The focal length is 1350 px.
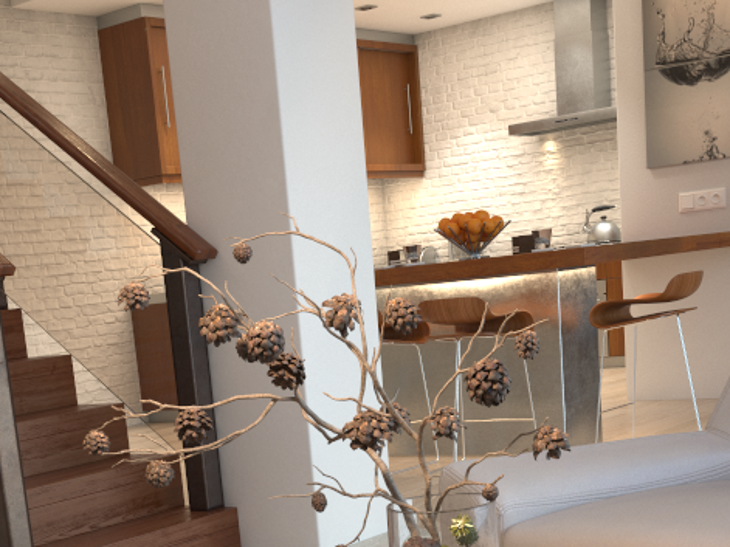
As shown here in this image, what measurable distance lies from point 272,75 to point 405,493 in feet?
6.39

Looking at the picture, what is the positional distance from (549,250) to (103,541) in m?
2.86

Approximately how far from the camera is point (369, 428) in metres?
1.41

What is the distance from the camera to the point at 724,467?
289 centimetres

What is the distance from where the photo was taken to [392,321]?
139cm

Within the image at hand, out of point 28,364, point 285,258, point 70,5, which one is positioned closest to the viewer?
point 285,258

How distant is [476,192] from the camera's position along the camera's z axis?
1210 centimetres

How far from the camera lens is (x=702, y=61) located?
8089 millimetres

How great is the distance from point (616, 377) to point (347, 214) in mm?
5631

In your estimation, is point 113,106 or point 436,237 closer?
point 113,106

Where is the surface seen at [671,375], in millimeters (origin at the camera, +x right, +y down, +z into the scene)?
(1790, 612, 8239)

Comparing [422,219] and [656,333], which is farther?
[422,219]

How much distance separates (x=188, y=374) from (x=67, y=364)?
68cm

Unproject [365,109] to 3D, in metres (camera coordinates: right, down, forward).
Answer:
(-0.02, -1.29, 11.80)

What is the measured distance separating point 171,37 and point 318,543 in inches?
68.3

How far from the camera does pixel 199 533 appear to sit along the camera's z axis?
14.8ft

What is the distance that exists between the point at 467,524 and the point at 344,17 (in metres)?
3.58

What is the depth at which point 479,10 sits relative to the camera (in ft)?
38.1

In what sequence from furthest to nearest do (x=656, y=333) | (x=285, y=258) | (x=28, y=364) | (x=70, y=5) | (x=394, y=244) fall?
(x=394, y=244) > (x=70, y=5) > (x=656, y=333) > (x=28, y=364) > (x=285, y=258)

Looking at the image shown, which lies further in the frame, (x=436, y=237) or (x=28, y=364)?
(x=436, y=237)

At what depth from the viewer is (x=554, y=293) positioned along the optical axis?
632 cm

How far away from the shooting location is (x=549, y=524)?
2.55 m

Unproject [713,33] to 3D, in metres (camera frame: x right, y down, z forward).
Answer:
(1.85, -1.22, 8.05)
